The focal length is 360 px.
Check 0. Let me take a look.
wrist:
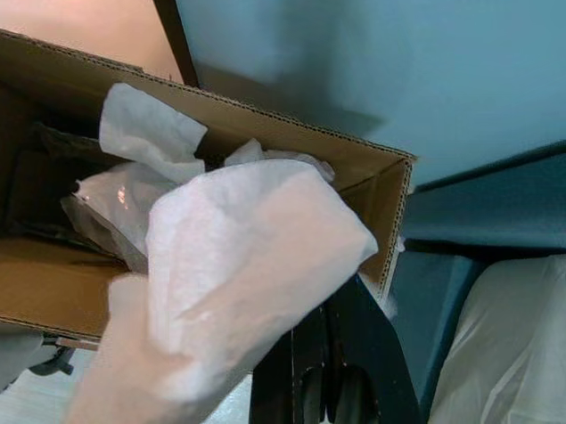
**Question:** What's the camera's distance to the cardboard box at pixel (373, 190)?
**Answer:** about 15.4 inches

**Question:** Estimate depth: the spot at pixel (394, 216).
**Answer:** about 13.5 inches

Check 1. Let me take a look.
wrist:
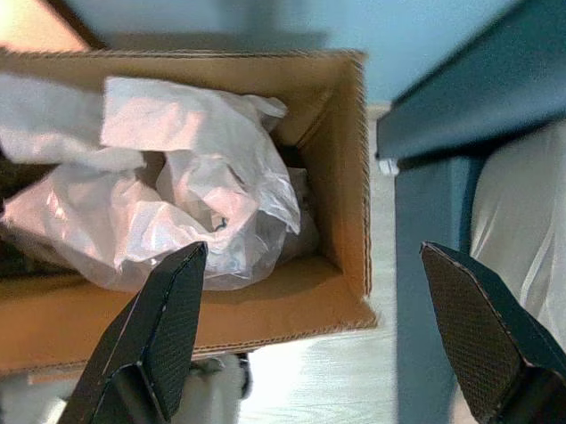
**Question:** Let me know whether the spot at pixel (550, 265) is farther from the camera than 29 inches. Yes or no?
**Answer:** no

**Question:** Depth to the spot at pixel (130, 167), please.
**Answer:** about 11.9 inches

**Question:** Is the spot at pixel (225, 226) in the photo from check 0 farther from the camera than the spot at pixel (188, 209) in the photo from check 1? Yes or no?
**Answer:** no

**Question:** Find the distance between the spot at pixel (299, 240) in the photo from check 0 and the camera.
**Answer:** about 2.8 inches

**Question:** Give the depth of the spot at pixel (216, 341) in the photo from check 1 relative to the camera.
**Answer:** about 10.2 inches

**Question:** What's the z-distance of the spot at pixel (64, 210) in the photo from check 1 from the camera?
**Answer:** about 11.0 inches

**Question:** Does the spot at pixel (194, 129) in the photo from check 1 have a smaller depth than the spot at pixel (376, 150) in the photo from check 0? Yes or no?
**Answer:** yes

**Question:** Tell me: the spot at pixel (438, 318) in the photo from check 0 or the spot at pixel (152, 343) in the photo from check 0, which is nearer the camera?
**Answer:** the spot at pixel (152, 343) in the photo from check 0

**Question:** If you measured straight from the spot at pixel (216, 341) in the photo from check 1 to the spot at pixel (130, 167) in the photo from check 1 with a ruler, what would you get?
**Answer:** about 6.3 inches

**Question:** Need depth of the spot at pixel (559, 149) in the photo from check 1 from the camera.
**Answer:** about 15.1 inches

